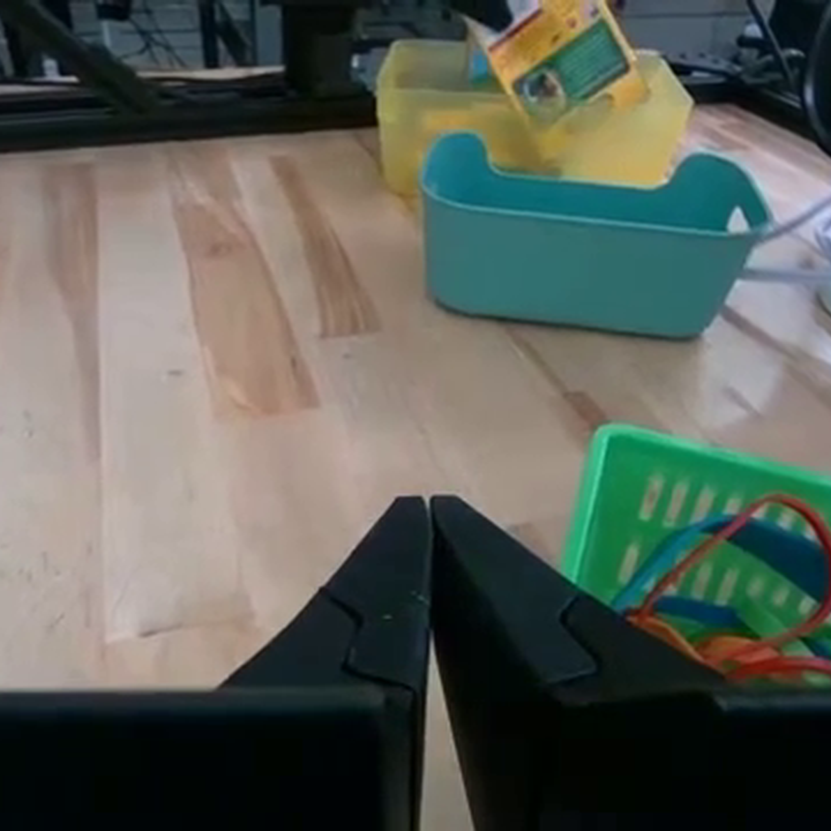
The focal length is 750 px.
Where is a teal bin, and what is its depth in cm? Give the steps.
Position in the image: (615, 257)
Edges: (425, 221), (749, 252)
Size in the image = √((749 − 425)² + (252 − 221)²) = 325 px
Real size ≈ 13.8 cm
Distance from the camera = focal length × real size / size in the image = 750 × 13.8 / 325 = 31.8 cm
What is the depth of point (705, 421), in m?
0.31
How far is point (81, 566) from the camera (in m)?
0.24
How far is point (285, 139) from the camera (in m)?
0.56
